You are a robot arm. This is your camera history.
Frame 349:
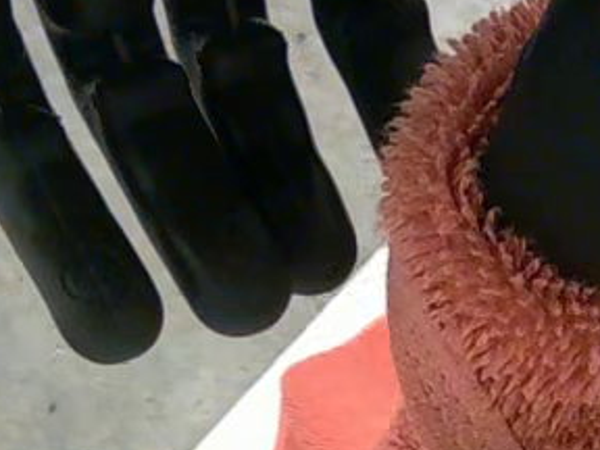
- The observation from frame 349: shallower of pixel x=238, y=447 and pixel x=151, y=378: Pixel x=238, y=447
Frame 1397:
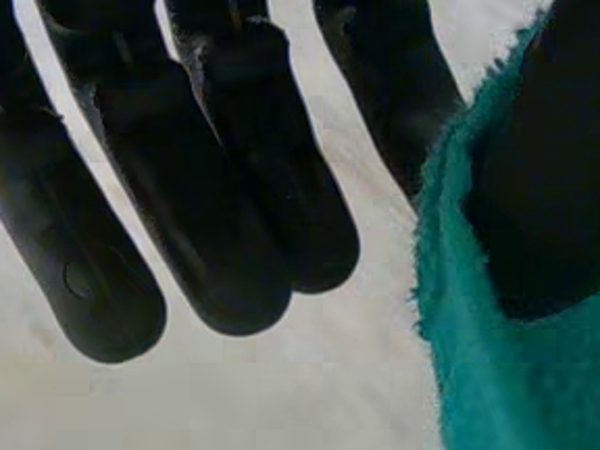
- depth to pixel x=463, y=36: 71.8 cm
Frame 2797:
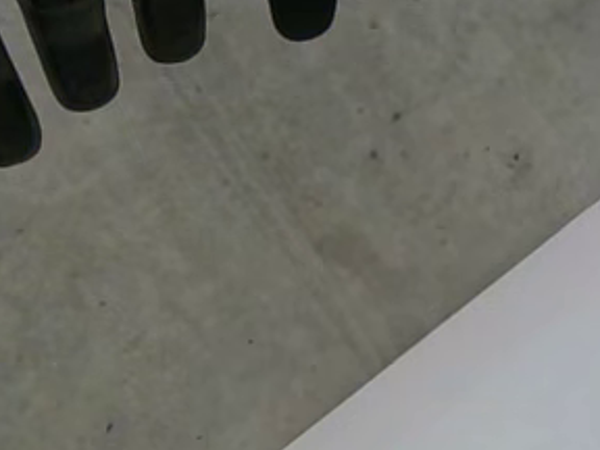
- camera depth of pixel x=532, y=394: 45.0 cm
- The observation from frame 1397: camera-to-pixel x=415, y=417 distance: 56.1 cm
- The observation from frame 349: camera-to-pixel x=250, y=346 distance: 64.6 cm
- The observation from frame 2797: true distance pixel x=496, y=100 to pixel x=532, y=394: 36.0 cm
